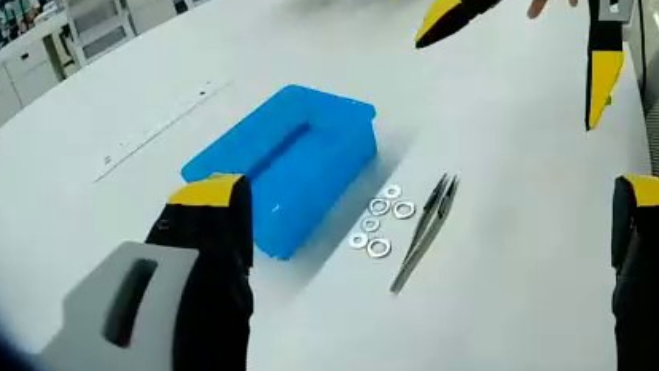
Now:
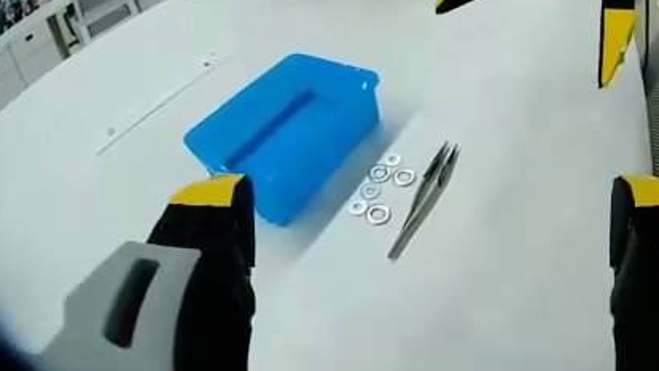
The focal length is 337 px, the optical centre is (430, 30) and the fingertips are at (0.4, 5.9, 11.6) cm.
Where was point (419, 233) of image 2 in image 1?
[420, 266]
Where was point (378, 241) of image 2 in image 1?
[379, 274]
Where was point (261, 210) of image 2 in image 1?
[260, 243]
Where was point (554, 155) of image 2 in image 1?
[551, 181]
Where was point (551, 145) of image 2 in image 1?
[548, 172]
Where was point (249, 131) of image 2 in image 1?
[246, 163]
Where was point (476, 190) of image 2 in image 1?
[475, 218]
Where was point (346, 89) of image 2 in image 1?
[343, 122]
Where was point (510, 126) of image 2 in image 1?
[506, 154]
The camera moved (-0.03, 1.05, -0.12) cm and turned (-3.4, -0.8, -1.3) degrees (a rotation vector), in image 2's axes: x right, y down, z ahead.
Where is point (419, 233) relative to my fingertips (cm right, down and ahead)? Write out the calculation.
Match in image 1: (420, 266)
Lens distortion: too large to triangulate
Depth ≈ 21.0 cm
Right of the camera ≈ -0.8 cm
Down from the camera ≈ 14.6 cm
From the fingertips = (right, down, depth) - fingertips = (-0.8, 14.6, 21.0) - (0.4, 5.9, 11.6) = (-1.2, 8.7, 9.4) cm
Would closing now pinch that exact spot? no
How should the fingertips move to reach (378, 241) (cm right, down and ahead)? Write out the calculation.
Match in image 1: (379, 274)
Lens distortion: too large to triangulate
Depth ≈ 20.5 cm
Right of the camera ≈ -3.8 cm
Down from the camera ≈ 15.1 cm
From the fingertips = (right, down, depth) - fingertips = (-3.8, 15.1, 20.5) - (0.4, 5.9, 11.6) = (-4.2, 9.2, 8.9) cm
Would closing now pinch that exact spot? no
